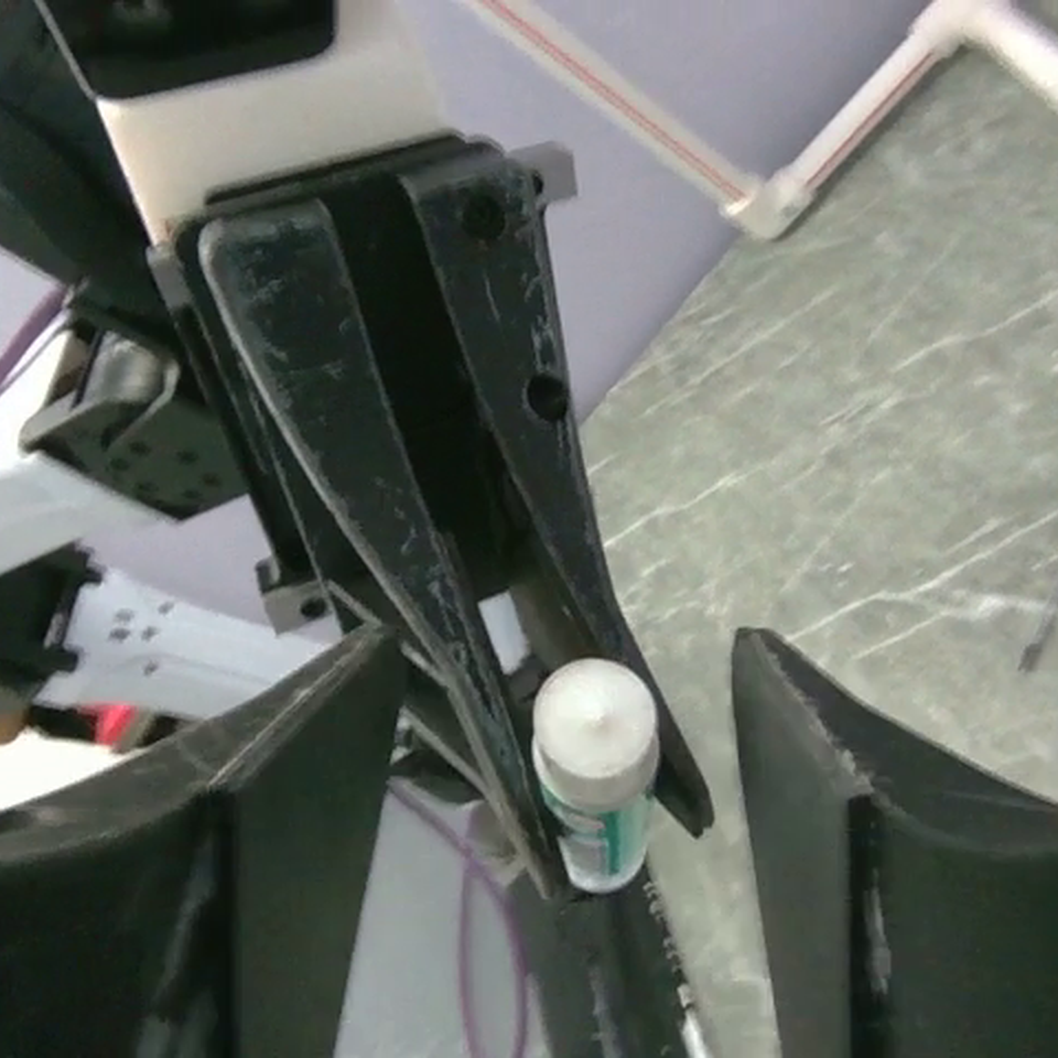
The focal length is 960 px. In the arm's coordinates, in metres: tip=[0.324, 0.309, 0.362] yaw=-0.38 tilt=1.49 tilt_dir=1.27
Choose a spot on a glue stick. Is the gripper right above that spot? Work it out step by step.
Glue stick: at (598, 715)
Where the gripper would land: (569, 644)
Error right in the picture: about 0.005 m
Error up in the picture: about -0.013 m
Picture right, in the arm's axes = (cos(yaw), sin(yaw)) = (cos(-0.38), sin(-0.38)) = (0.929, -0.371)
Picture up, in the arm's axes = (-sin(yaw), cos(yaw)) = (0.371, 0.929)
Move = error right * picture right + error up * picture up = 0.005 * (0.929, -0.371) + (-0.013) * (0.371, 0.929) = (0.000, -0.014) m
Goal = tip + move = (0.324, 0.309) + (0.000, -0.014) = (0.324, 0.295) m
Length of the move = sqrt(0.000^2 + (-0.014)^2) = 0.014 m
Lined up (within 0.02 m)? 0.014 < 0.02, so yes
